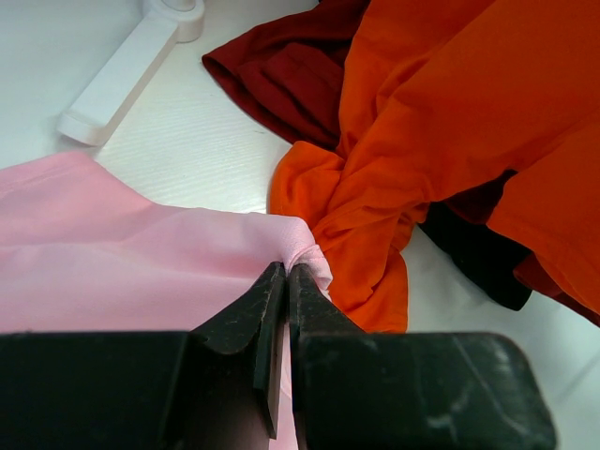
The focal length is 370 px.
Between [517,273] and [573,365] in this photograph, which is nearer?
[517,273]

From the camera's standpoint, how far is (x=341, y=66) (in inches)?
15.73

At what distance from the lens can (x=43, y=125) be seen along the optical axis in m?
0.28

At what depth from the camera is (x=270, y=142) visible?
36.9cm

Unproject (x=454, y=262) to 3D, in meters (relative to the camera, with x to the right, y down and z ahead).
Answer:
(0.169, 0.036, 0.408)

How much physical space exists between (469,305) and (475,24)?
0.27m

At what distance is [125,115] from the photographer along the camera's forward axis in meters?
0.32

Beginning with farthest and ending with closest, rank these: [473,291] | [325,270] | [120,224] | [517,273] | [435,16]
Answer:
[473,291]
[435,16]
[517,273]
[120,224]
[325,270]

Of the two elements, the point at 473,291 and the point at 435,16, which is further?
the point at 473,291

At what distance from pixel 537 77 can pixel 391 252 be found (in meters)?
0.19

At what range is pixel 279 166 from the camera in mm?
349

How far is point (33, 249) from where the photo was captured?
0.23 meters

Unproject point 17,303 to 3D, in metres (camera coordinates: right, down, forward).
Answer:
(-0.176, 0.045, 0.223)

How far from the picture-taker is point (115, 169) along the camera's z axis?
0.964 ft

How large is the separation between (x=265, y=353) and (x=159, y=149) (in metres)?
0.28

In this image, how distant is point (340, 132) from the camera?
0.38 m

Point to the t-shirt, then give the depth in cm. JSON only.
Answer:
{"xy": [113, 272], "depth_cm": 23.8}

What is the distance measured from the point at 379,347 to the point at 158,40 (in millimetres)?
380
